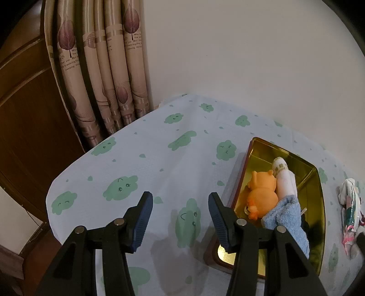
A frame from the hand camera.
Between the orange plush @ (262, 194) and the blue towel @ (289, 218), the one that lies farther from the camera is the orange plush.
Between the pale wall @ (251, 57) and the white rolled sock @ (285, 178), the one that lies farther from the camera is the pale wall.
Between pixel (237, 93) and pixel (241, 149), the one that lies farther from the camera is pixel (237, 93).
